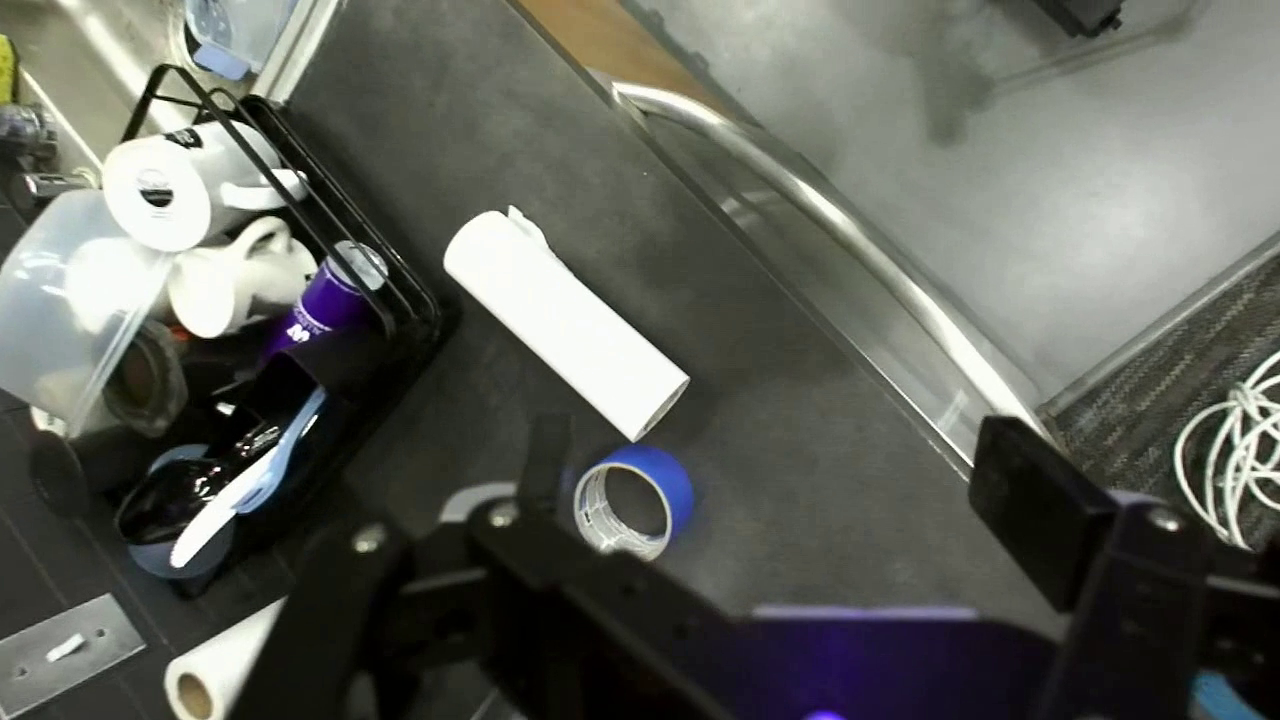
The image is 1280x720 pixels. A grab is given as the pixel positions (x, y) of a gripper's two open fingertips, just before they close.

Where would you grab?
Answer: [[599, 452], [695, 507]]

